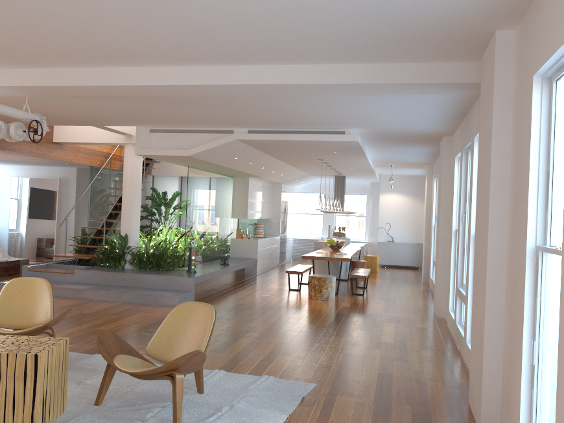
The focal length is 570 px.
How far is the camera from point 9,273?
1128 cm

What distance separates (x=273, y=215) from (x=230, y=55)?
36.3 feet

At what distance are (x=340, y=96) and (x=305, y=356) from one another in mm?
2717

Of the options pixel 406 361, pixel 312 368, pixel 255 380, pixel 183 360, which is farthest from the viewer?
pixel 406 361

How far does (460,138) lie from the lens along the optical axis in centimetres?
740

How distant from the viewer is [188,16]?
3.96m

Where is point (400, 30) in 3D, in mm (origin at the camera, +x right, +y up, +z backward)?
(843, 1285, -4088)

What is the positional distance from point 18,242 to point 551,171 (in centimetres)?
1335

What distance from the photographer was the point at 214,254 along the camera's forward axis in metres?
12.5

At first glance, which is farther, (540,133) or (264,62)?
(264,62)

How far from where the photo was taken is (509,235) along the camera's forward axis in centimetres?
393

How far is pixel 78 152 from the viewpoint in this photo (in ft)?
36.7

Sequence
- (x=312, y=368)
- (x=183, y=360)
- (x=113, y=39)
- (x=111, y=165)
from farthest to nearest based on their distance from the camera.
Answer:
(x=111, y=165), (x=312, y=368), (x=113, y=39), (x=183, y=360)

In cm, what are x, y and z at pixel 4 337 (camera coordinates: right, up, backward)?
(-195, -88, -400)

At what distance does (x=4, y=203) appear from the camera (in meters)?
14.2

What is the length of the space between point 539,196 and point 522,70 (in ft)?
2.91

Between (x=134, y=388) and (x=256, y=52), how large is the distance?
2922mm

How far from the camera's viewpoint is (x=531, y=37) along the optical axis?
3.49 m

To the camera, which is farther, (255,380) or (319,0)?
(255,380)

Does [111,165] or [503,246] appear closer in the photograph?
[503,246]

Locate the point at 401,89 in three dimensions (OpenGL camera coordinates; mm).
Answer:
(1077, 1102, -5199)

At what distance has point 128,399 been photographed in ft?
14.3

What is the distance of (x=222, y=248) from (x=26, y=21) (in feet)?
29.7
